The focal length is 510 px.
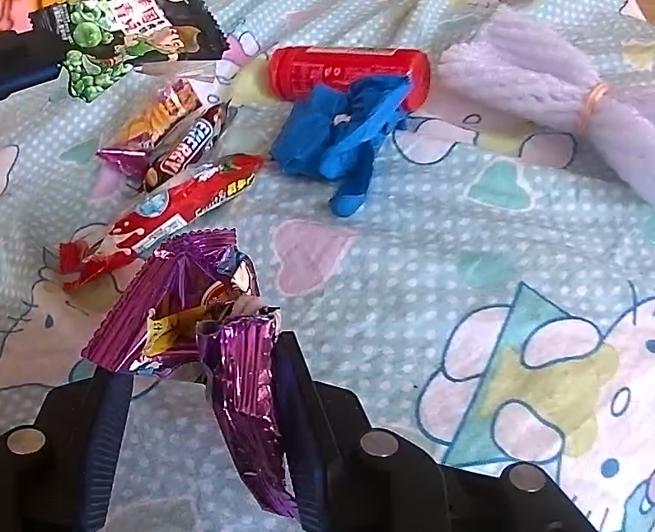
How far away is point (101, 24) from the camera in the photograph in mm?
176

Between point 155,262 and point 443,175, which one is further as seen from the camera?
point 443,175

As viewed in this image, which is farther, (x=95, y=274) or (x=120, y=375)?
(x=95, y=274)

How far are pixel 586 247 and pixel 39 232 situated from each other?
25.6 cm

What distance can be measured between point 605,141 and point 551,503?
163 millimetres

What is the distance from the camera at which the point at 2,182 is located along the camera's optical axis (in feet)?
0.883

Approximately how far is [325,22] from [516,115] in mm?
158

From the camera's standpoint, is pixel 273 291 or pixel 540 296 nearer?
pixel 540 296

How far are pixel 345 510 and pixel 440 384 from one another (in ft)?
0.290

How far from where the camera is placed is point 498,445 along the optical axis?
0.454 feet

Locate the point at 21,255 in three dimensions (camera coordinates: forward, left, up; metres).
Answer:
(0.223, 0.154, 0.003)

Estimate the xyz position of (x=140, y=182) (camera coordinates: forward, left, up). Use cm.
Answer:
(23.8, 9.3, 4.2)

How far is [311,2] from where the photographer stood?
1.154ft

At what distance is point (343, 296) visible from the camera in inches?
7.12

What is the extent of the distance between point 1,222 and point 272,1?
24.9 cm

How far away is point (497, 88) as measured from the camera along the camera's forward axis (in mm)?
217

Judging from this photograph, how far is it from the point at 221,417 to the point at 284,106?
21.2cm

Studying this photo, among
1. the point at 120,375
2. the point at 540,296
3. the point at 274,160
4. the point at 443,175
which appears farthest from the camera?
the point at 274,160

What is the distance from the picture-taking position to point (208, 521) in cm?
13.3

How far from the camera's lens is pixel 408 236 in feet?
0.631

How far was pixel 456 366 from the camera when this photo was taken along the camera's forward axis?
0.514 feet

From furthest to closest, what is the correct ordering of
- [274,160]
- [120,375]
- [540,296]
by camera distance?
[274,160] → [540,296] → [120,375]

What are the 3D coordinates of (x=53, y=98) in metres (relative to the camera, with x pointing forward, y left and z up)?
(0.348, 0.216, 0.136)
